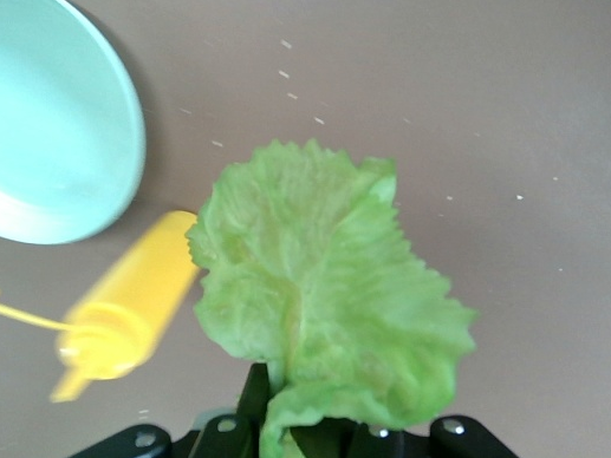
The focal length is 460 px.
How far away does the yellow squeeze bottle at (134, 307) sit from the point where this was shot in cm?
around 28.2 cm
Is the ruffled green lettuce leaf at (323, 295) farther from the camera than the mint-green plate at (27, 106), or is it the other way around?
the mint-green plate
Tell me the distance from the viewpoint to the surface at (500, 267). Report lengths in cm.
around 36.7 cm
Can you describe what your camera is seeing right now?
A ruffled green lettuce leaf is at my black gripper, filling the middle of the view. To the left are a yellow squeeze bottle lying on its side and part of a round, pale turquoise dish. They are on a plain grey-brown surface with a few small pale specks on it.
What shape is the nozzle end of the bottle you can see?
Narrow and tapered
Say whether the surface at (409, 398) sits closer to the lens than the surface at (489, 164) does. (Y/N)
Y
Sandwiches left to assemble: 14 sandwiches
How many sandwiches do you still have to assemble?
14 sandwiches
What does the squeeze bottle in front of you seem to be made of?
It seems to be made of plastic.
